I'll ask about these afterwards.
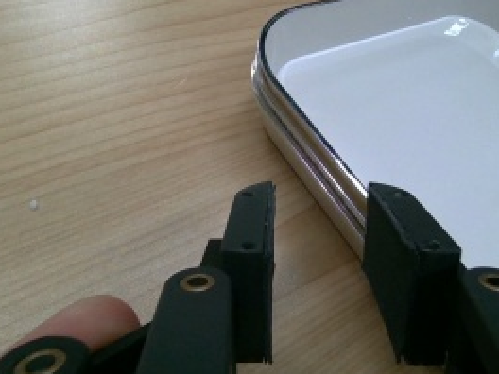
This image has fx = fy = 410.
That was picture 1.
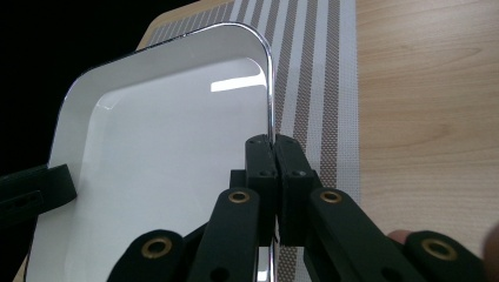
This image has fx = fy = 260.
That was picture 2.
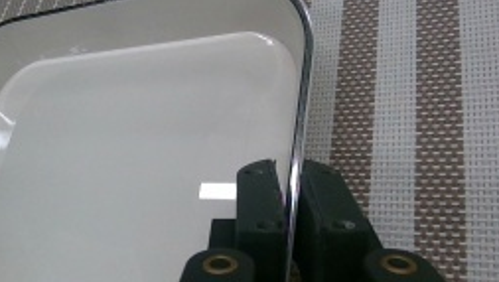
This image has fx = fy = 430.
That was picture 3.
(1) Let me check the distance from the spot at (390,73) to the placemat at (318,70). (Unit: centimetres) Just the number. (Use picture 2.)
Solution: 5.7
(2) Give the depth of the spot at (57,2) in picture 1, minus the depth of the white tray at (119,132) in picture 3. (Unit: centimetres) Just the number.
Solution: 2.8
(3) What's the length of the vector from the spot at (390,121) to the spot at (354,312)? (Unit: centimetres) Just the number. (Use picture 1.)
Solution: 8.1
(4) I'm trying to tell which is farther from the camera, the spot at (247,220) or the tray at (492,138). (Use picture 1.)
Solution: tray at (492,138)
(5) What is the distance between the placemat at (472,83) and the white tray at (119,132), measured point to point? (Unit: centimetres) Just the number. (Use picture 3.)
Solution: 10.7
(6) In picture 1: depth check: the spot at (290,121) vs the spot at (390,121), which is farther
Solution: spot at (390,121)
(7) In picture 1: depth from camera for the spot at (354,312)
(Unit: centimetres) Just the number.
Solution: 12.1
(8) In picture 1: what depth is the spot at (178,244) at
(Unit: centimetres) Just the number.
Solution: 12.5
